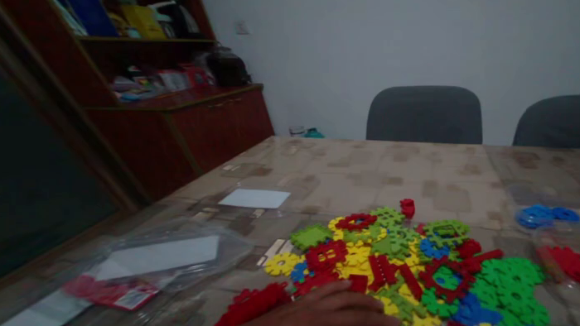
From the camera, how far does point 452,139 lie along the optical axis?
783 millimetres

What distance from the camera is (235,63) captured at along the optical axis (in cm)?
178.7

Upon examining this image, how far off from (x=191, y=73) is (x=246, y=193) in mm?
1607

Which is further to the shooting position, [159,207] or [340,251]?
[159,207]

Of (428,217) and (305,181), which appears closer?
(428,217)

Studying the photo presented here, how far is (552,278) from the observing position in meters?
0.229

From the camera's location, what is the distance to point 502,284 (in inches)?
9.56

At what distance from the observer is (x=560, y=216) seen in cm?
30.3

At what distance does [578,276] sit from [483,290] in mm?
119

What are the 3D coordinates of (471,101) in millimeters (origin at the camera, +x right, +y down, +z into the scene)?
(606, -285, 751)

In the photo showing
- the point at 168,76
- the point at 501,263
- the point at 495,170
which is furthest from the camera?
the point at 168,76

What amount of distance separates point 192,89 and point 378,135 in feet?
4.210

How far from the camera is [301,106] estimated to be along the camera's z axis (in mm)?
1790

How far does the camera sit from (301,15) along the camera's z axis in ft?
4.827

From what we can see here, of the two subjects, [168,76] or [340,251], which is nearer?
[340,251]

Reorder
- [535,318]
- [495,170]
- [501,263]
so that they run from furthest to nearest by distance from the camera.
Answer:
[495,170] → [501,263] → [535,318]

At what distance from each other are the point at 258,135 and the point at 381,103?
1.253 metres

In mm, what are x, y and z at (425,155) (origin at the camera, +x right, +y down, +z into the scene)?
(331, -22, 594)

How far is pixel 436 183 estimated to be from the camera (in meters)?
0.473

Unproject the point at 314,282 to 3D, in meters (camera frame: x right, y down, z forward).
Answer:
(0.030, 0.186, 0.323)

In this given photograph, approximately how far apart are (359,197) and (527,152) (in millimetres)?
481

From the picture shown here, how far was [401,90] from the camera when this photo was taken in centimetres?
84.0

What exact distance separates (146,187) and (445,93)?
167.2cm
